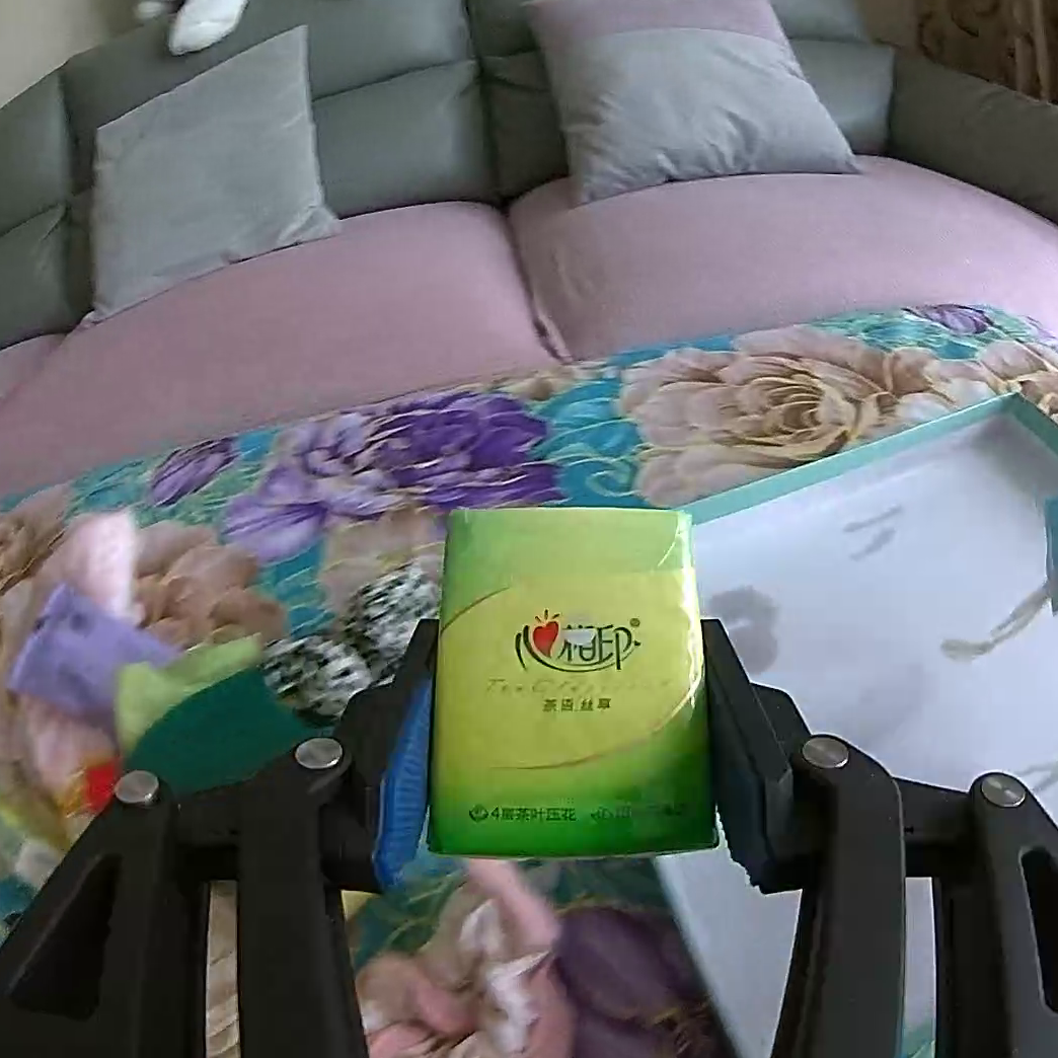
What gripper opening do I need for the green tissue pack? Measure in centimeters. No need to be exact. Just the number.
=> 4
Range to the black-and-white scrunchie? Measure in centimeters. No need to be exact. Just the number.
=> 23
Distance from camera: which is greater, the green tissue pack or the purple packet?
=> purple packet
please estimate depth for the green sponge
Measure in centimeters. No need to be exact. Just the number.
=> 19
